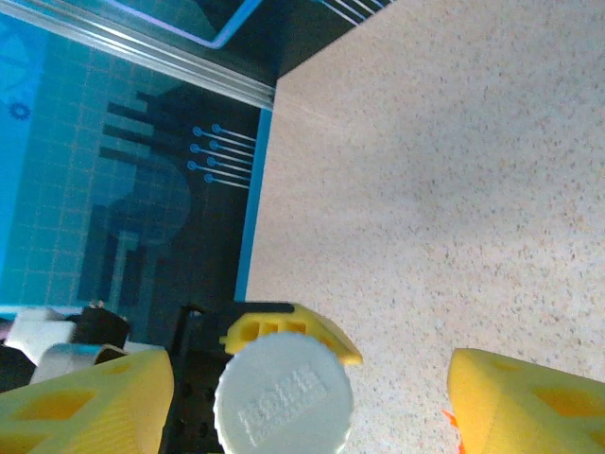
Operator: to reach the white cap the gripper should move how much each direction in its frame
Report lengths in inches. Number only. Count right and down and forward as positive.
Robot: -0.3, 1.1, 0.6
